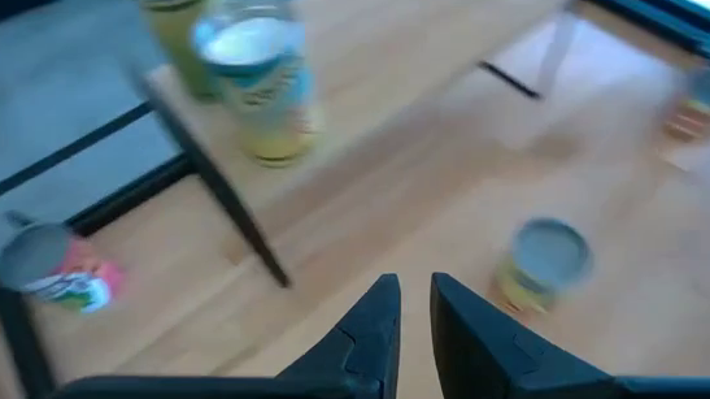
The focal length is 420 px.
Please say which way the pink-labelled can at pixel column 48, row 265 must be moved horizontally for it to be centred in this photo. Right
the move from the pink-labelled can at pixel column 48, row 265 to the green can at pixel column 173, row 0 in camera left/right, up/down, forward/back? Right by 155 mm; up by 197 mm; back by 86 mm
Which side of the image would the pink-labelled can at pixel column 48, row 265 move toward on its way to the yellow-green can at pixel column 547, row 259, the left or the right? Right
